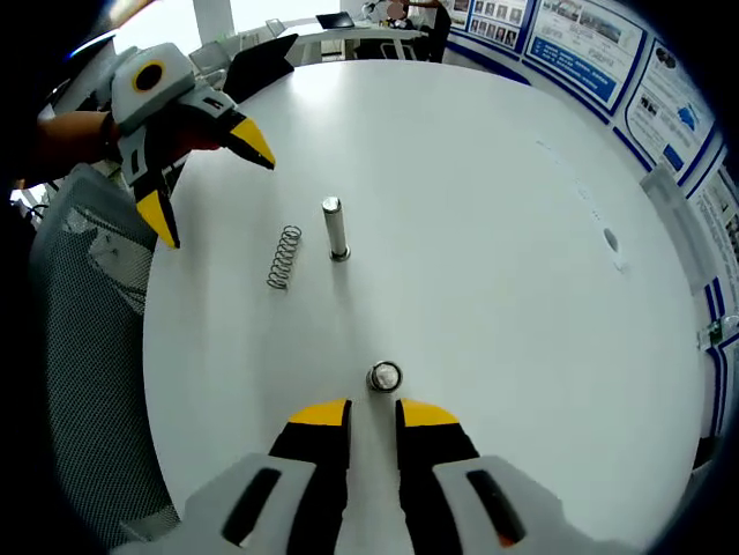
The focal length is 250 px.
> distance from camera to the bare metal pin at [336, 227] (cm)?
15.4 centimeters.
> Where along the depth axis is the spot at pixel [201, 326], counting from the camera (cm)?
16.2 centimeters.
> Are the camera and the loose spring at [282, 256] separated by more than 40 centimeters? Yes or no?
No.
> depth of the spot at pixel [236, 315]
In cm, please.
16.8 centimeters.
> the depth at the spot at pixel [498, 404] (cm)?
14.7 centimeters.
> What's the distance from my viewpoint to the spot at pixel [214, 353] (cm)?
15.4 centimeters.
